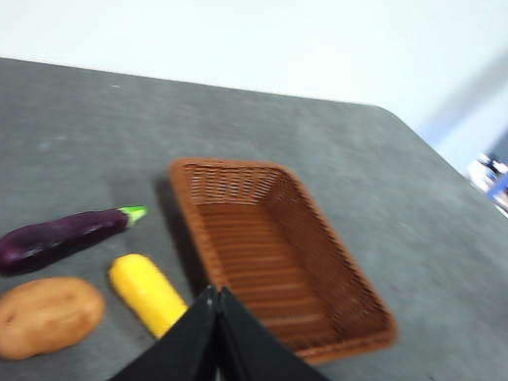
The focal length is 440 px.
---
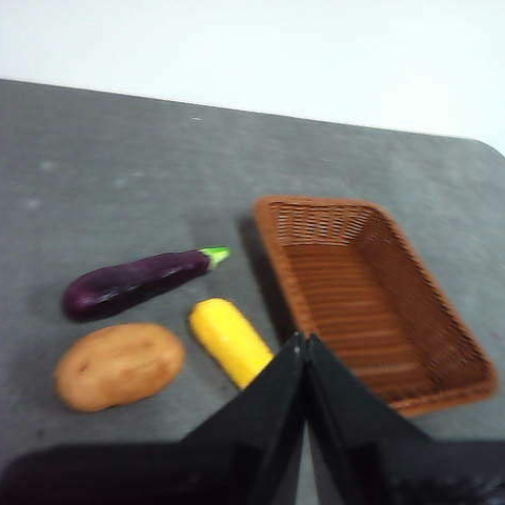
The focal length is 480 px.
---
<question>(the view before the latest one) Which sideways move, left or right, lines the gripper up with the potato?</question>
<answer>left</answer>
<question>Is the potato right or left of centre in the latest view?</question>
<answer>left</answer>
